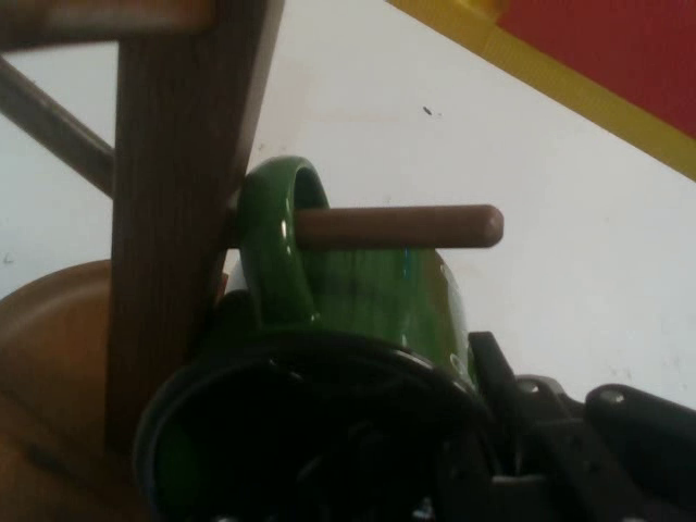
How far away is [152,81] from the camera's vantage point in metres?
0.12

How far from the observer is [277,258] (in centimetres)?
13.9

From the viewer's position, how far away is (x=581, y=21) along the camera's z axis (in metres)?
0.73

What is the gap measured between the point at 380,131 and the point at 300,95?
0.06 metres

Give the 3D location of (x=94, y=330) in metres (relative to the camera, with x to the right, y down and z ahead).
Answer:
(-0.098, 0.027, 0.255)

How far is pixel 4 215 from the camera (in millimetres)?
298

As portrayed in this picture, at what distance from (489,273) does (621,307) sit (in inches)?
3.31

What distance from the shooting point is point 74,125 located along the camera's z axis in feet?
0.47

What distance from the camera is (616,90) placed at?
0.76m

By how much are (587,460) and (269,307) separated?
2.67 inches

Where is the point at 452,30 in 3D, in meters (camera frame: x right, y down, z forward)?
(0.125, -0.276, 0.795)

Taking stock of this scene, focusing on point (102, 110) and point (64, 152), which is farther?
point (102, 110)

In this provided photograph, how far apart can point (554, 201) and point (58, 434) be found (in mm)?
322

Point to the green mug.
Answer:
(375,311)

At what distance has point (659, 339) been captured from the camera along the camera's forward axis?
0.38 meters

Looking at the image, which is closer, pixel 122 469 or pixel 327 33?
pixel 122 469

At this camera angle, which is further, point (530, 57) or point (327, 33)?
point (530, 57)

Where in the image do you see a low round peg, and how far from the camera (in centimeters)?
(404, 226), 14.0 centimeters

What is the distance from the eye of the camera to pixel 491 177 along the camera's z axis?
0.43 m
